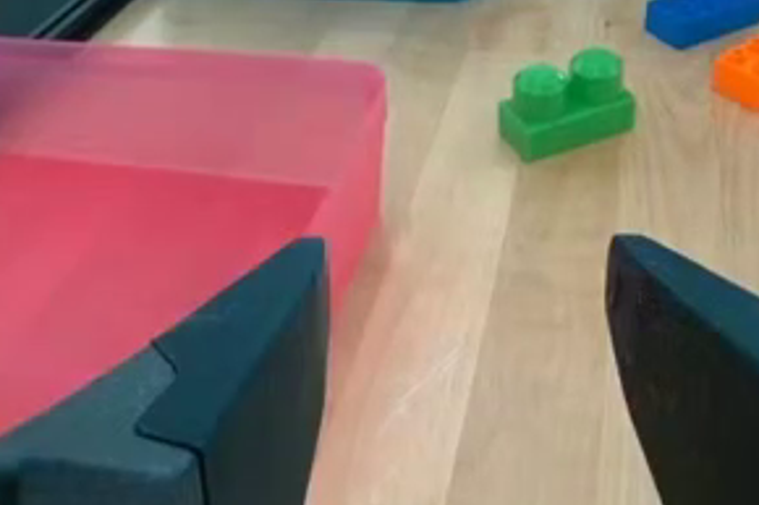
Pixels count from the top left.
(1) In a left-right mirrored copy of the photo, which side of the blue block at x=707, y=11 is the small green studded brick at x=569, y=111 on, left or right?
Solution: right
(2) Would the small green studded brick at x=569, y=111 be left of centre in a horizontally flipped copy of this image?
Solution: yes
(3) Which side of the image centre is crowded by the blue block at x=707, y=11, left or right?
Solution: right
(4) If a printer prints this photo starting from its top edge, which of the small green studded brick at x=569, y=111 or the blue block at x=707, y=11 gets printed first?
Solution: the blue block
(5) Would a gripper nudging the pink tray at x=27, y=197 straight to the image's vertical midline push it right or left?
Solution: right
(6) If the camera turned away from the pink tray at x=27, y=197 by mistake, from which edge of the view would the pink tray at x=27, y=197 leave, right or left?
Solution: left
